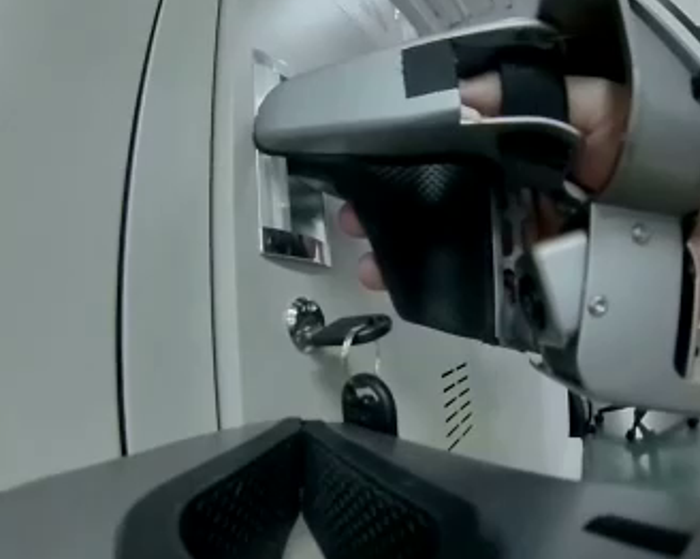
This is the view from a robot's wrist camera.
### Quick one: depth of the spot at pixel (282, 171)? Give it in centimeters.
14.2cm from the camera.

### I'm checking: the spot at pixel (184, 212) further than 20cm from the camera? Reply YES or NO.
NO.

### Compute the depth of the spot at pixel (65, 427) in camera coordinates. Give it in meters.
It's 0.059m away.

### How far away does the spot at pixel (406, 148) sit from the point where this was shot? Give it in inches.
Depth: 3.8in.

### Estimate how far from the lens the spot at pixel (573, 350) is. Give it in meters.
Roughly 0.078m.

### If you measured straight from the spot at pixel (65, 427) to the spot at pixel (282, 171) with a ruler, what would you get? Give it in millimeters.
Estimated: 128mm.

